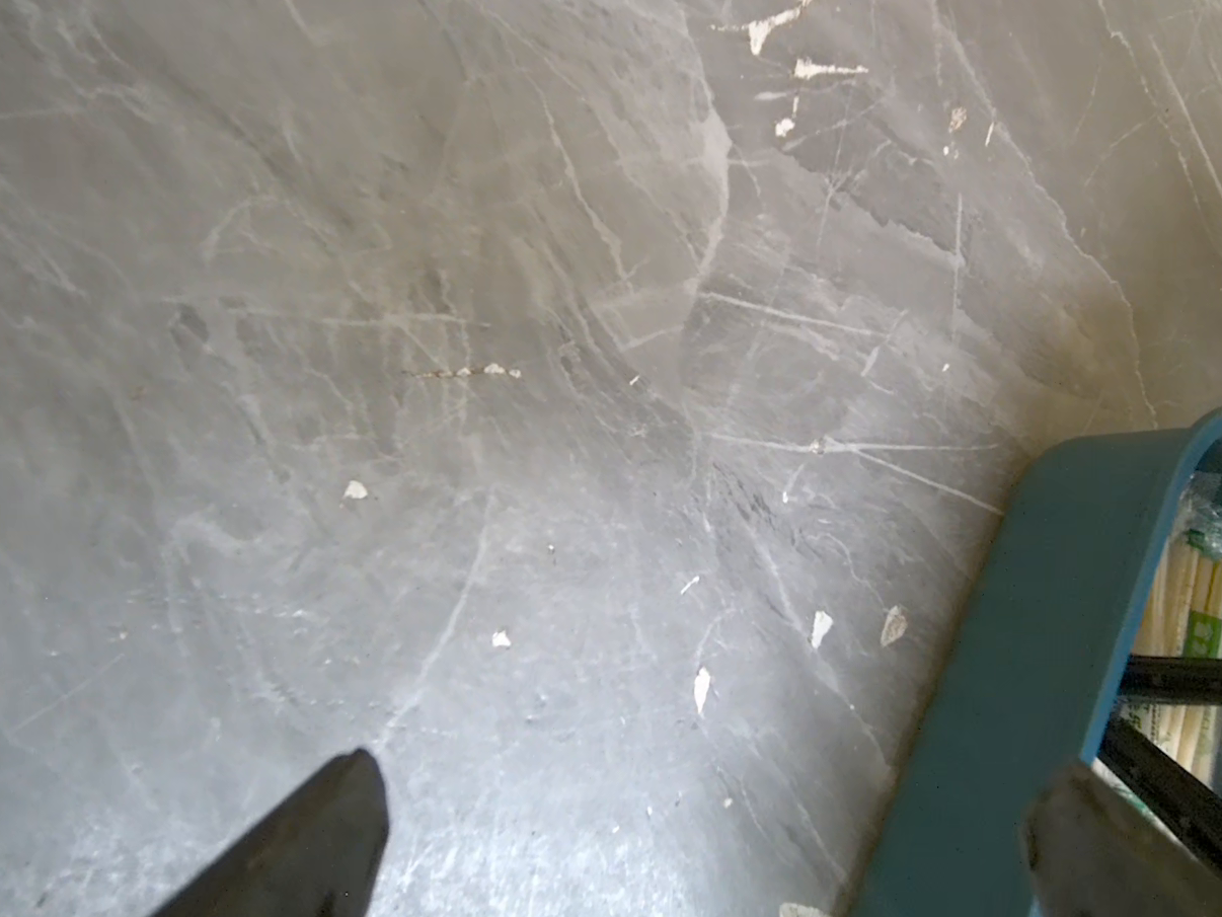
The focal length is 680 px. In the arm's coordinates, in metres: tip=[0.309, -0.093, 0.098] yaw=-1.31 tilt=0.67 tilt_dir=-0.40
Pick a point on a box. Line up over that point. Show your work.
Box: at (948, 769)
Going straight down, the gripper lands at: (540, 637)
Error right in the picture ≈ 0.121 m
Error up in the picture ≈ -0.048 m
Picture right, in the arm's axes = (cos(yaw), sin(yaw)) = (cos(-1.31), sin(-1.31)) = (0.258, -0.966)
Picture up, in the arm's axes = (-sin(yaw), cos(yaw)) = (0.966, 0.258)
Move = error right × picture right + error up × picture up = 0.121 × (0.258, -0.966) + (-0.048) × (0.966, 0.258) = (-0.015, -0.129) m
Target = tip + move = (0.309, -0.093) + (-0.015, -0.129) = (0.294, -0.222) m
Length of the move = √((-0.015)² + (-0.129)²) = 0.130 m
Lined up before the move (within 0.02 m)? 0.130 ≥ 0.02, so no
